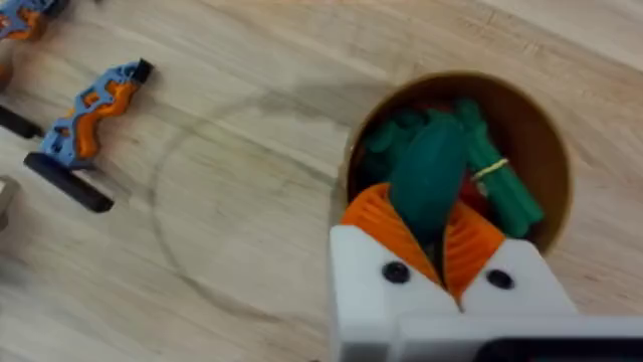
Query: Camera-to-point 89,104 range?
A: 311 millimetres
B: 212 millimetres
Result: A
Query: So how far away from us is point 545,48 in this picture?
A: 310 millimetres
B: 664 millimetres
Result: A
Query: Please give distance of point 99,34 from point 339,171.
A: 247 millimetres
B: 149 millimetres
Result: A
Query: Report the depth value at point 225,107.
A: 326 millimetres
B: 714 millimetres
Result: A
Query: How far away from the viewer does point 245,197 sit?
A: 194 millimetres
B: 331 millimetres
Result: B
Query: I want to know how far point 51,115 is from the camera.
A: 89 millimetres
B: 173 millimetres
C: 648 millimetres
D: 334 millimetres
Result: D
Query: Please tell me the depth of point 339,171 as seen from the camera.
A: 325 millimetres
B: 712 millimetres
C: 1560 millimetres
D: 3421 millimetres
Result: A
